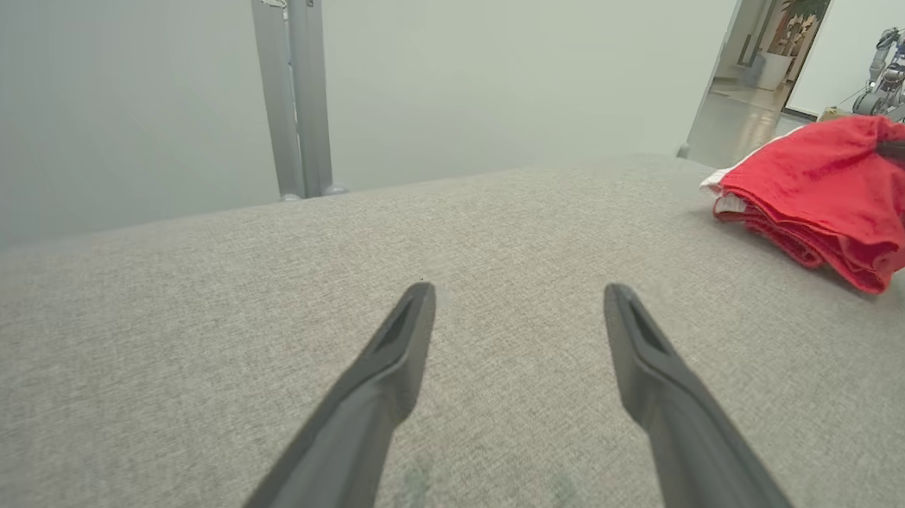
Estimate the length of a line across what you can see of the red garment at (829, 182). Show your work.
True size ≈ 13.0 cm
Edges: (791, 133), (897, 270)
Size in the image = √((897 - 791)² + (270 - 133)²) = 173 px
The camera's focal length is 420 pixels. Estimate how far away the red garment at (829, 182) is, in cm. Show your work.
Depth = focal length · true size / size in the image = 420 · 13.0 / 173 = 31.6 cm
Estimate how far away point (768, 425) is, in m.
0.17
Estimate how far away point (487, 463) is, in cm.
14.0
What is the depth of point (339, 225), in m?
0.27
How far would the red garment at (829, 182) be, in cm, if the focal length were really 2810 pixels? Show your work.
Depth = focal length · true size / size in the image = 2810 · 13.0 / 173 = 211.2 cm
